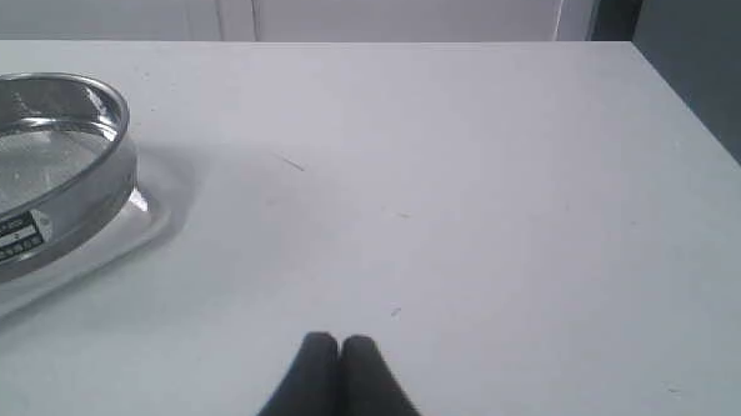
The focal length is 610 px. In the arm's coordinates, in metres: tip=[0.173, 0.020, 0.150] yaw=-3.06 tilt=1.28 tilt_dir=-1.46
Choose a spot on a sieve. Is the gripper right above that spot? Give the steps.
Sieve: at (29, 171)
Where the gripper would land: below the image
Error right in the image ≈ -0.247 m
Error up in the image ≈ 0.321 m
Image right, in the arm's axes = (cos(yaw), sin(yaw)) = (cos(-3.06), sin(-3.06)) = (-0.997, -0.082)
Image up, in the arm's axes = (-sin(yaw), cos(yaw)) = (0.082, -0.997)
Move = error right · image right + error up · image up = -0.247 · (-0.997, -0.082) + 0.321 · (0.082, -0.997) = (0.273, -0.300) m
Target = tip + move = (0.173, 0.020) + (0.273, -0.300) = (0.446, -0.280) m
Length of the move = √(0.273² + (-0.300)²) = 0.406 m
Lined up (within 0.02 m)? 0.406 ≥ 0.02, so no
